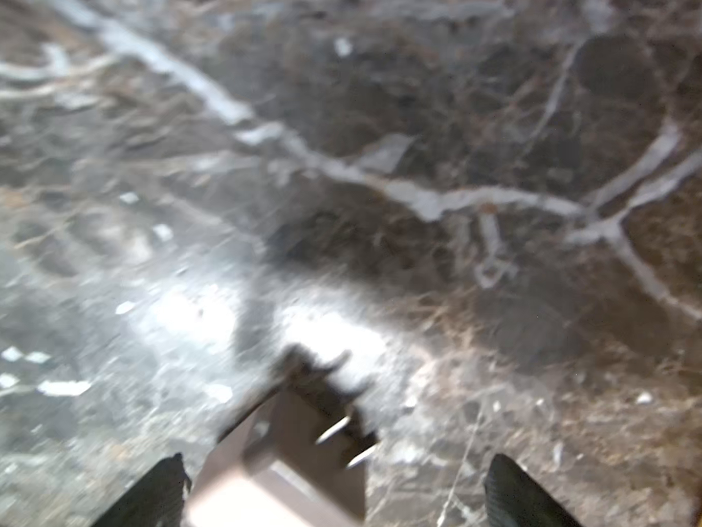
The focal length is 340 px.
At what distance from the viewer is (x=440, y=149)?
8.9cm

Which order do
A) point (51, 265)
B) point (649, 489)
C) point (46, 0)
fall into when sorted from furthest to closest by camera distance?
1. point (649, 489)
2. point (51, 265)
3. point (46, 0)

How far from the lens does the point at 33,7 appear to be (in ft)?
0.25

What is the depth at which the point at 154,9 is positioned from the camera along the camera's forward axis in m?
0.08

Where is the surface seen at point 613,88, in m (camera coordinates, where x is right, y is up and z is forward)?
(0.059, 0.037, 0.084)

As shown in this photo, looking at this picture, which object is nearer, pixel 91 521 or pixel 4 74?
pixel 4 74

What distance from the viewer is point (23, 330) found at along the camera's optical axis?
10.8cm

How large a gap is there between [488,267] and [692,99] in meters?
0.06

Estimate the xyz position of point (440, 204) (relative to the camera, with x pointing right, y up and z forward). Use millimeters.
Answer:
(23, 14, 93)

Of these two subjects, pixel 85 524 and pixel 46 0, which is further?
pixel 85 524

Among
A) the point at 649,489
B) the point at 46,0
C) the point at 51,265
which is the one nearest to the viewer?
the point at 46,0

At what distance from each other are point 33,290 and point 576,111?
16.1 cm

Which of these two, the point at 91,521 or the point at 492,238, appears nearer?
the point at 492,238

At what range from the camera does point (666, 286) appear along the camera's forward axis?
0.331 ft

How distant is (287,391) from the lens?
0.375 feet

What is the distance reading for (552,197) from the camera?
3.65 inches

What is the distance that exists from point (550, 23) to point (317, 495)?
0.12 meters

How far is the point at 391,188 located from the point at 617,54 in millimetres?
55

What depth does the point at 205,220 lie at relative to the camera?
0.10m

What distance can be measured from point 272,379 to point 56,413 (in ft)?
0.28

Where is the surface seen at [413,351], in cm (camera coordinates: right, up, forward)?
(1.9, -2.6, 10.9)

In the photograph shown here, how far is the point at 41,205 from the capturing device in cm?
9.4
